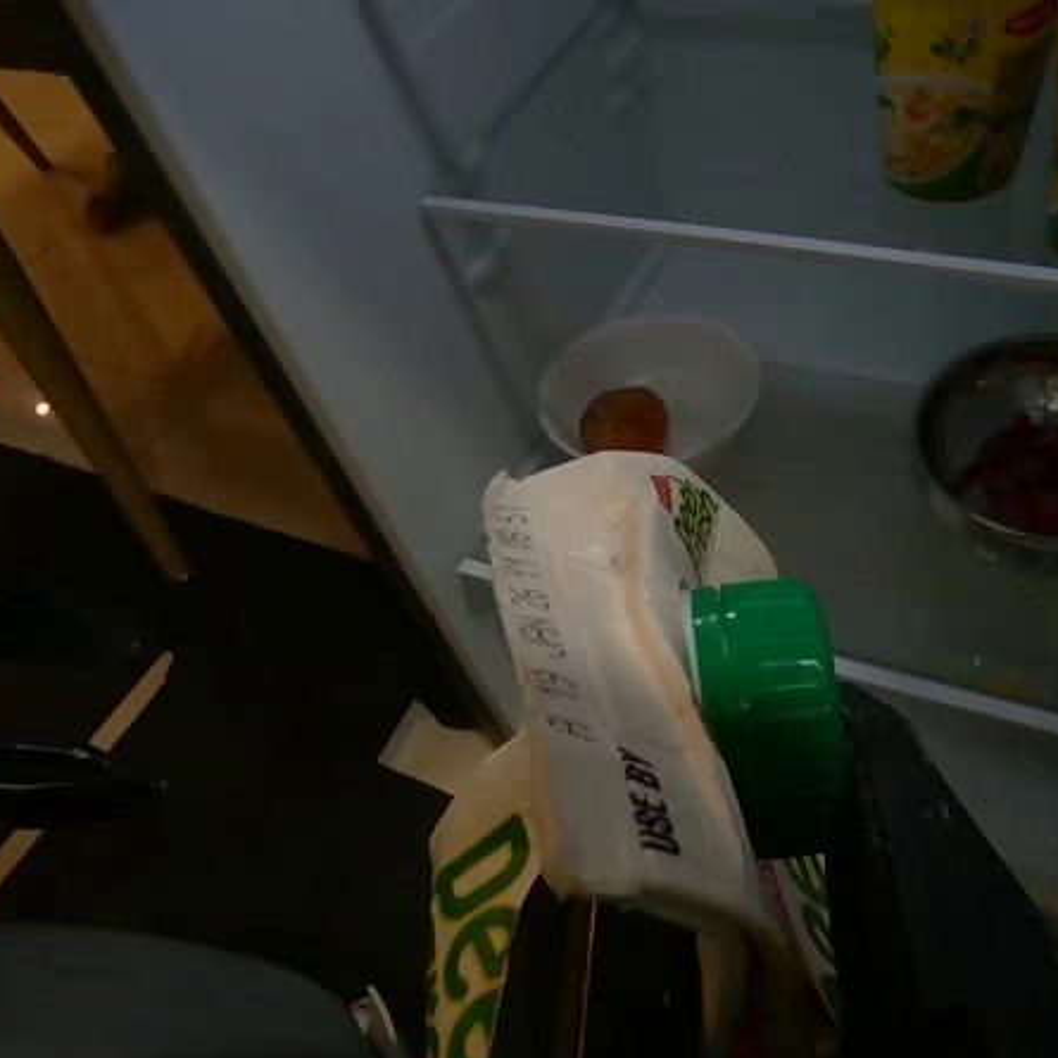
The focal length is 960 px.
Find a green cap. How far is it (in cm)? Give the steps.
Pixel: (761, 712)
Opposite edges: (752, 580), (794, 855)
Span in the image = √((794 - 752)² + (855 - 580)²) = 278 px
Real span ≈ 2.6 cm
Distance from the camera = focal length × real span / span in the image = 960 × 2.6 / 278 = 9.0 cm
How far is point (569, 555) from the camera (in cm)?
8.9
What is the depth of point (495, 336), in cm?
63.7
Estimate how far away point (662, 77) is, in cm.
69.0
